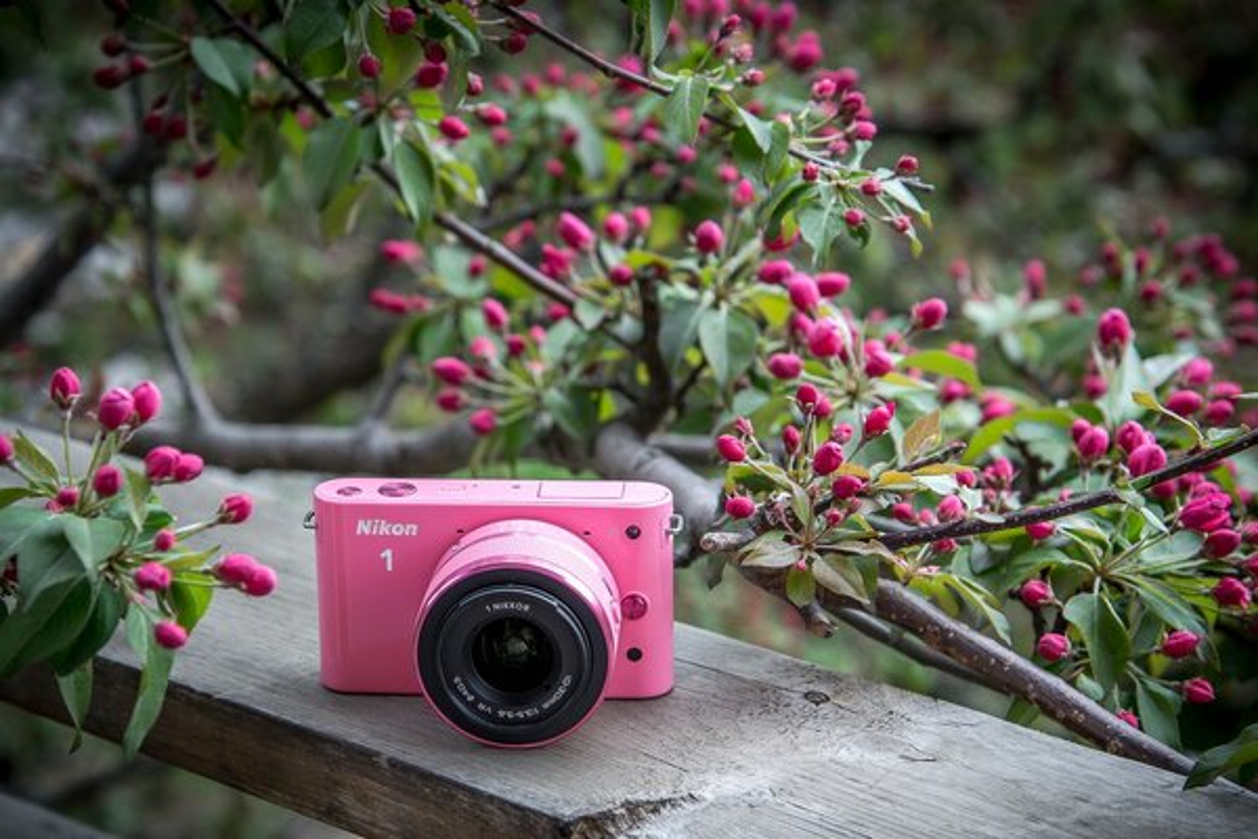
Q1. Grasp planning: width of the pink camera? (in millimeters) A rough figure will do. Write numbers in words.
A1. One hundred three millimetres

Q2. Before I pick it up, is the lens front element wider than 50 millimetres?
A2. No

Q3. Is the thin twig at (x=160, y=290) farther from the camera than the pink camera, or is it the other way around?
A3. The thin twig

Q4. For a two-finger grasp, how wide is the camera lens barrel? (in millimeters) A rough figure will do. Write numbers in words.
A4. Fifty-four millimetres

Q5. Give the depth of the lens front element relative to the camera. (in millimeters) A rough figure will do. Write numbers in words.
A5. Six hundred three millimetres

